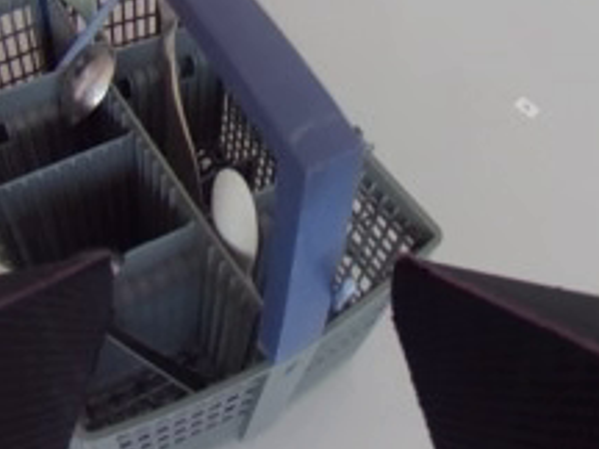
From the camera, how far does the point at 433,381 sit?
0.334 ft

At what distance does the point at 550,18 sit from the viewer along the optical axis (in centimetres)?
54.2

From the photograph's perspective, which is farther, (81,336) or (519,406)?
(81,336)

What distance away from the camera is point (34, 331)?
0.084 meters

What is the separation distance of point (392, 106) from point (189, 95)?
19.1 centimetres

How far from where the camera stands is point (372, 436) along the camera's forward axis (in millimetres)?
309

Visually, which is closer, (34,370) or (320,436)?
(34,370)

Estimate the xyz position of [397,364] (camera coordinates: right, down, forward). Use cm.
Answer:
(5.3, 7.7, 33.3)

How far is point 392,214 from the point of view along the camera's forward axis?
0.847 feet

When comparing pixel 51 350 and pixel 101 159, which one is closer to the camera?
pixel 51 350

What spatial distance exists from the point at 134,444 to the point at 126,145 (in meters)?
0.122

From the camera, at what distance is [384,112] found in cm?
43.6

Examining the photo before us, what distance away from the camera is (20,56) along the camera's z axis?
0.305 m

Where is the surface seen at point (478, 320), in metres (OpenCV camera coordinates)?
(0.025, 0.014, 0.086)

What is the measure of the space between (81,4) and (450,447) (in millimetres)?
270

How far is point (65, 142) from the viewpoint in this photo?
0.286 m

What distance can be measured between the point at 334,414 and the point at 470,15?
372mm

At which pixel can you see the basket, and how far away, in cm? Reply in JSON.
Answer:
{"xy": [23, 206], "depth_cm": 24.6}
